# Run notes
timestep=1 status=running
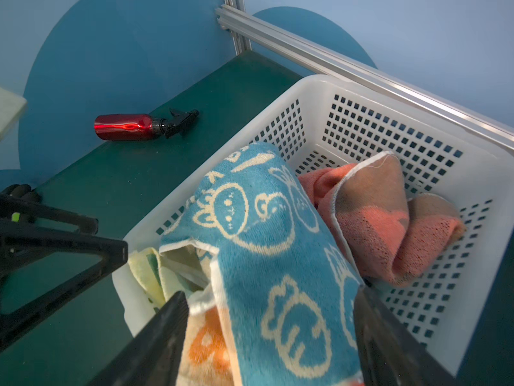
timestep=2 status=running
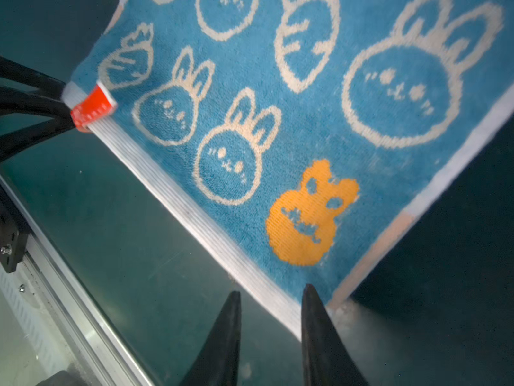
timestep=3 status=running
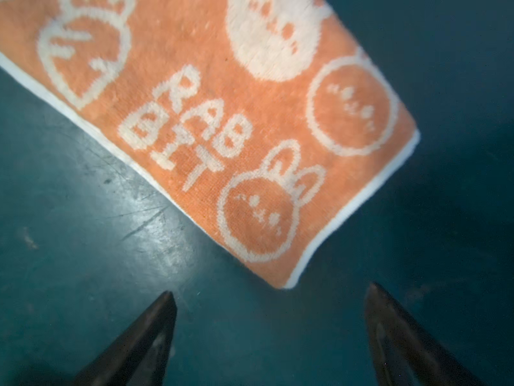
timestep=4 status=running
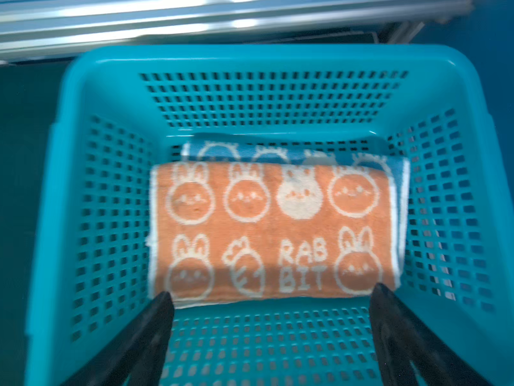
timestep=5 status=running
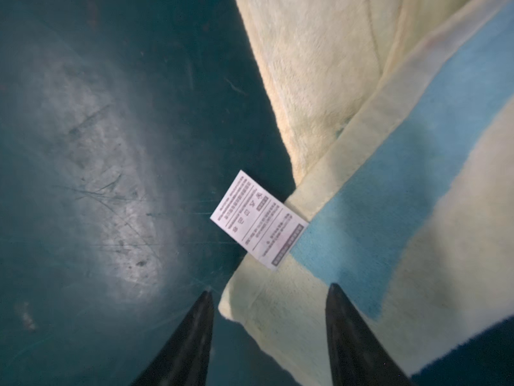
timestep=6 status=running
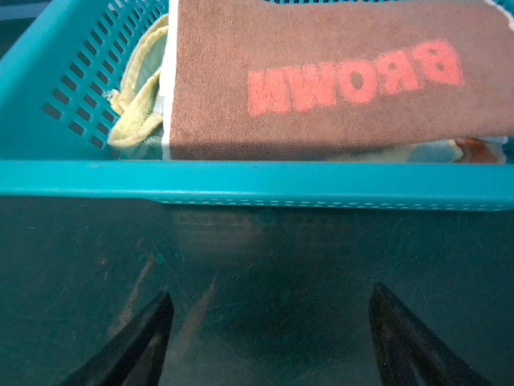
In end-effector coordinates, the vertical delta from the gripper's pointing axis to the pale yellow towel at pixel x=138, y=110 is 2.4 inches up.
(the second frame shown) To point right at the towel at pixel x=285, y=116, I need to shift 0.6 inches to the right and 2.5 inches up.
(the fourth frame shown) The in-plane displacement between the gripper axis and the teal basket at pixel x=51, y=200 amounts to 5.9 inches to the left and 0.2 inches up.
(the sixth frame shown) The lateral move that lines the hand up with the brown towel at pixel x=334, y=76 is 2.2 inches to the right.
